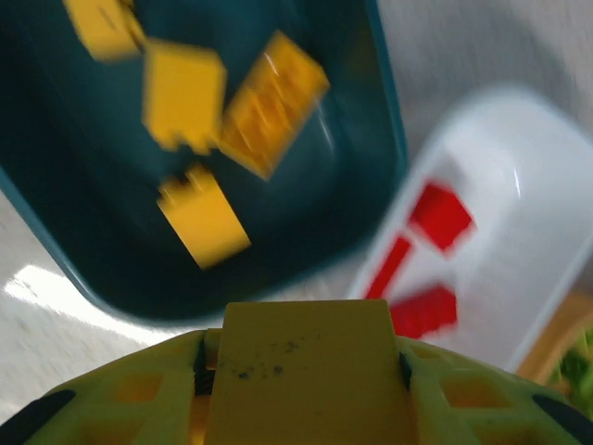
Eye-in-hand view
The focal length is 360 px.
> Say the depth of the teal tray seen at (83, 259). Answer in centimetres. Round it.
16
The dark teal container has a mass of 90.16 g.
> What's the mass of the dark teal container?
The dark teal container has a mass of 90.16 g.
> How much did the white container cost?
I can't tell its price from the photo.
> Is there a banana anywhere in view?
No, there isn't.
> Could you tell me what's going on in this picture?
A yellowish gripper is held above a grey speckled surface with a dark teal container of yellow blocks, a white container of red blocks, and part of another container with green pieces at the right edge.
> What's the distance to the yellow brick seen at (306, 371) from the camera position? Answer in centimetres. Round it.
7
> Can you tell how far point (284, 341) is from the camera? Answer in centimetres. Round it.
7
> Report the depth value at point (561, 66). Answer in centimetres. Round it.
27
